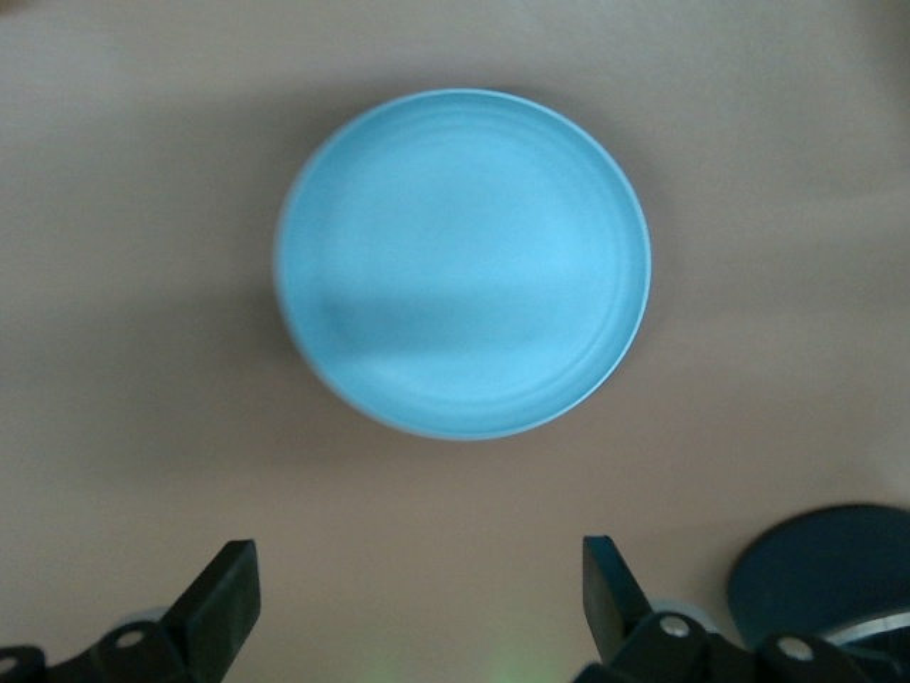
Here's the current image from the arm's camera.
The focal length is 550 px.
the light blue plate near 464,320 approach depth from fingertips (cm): 17
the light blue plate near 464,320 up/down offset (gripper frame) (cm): up 5
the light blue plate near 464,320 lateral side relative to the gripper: right
